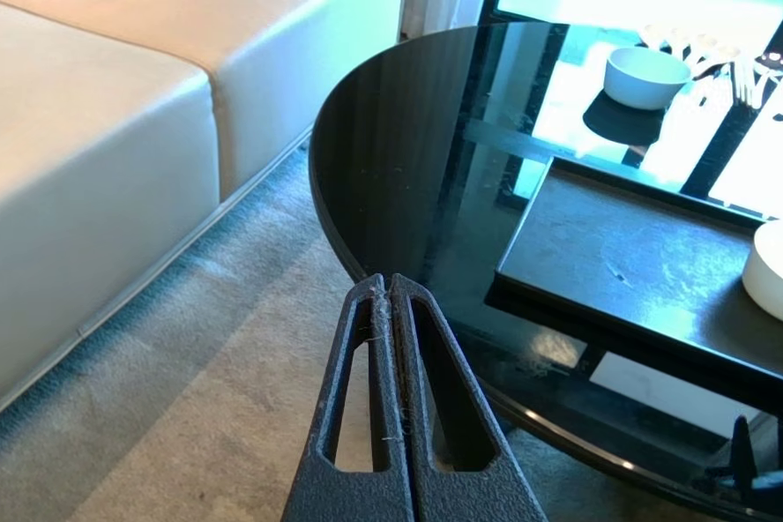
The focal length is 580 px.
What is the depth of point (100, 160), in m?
0.768
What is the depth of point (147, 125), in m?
0.835
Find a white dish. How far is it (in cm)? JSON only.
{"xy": [645, 73], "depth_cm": 87.9}
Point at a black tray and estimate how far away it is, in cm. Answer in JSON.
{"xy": [625, 254], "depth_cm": 59.1}
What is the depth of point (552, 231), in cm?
60.8
